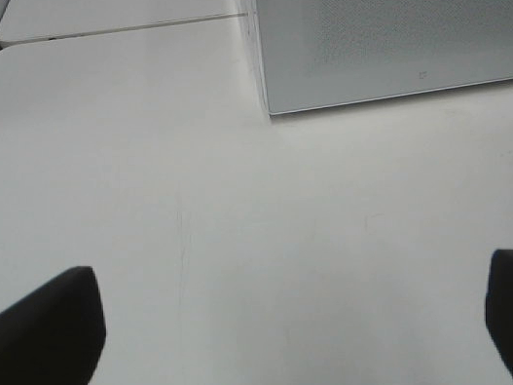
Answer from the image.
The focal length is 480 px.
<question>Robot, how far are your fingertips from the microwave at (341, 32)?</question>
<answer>Roughly 37.9 centimetres</answer>
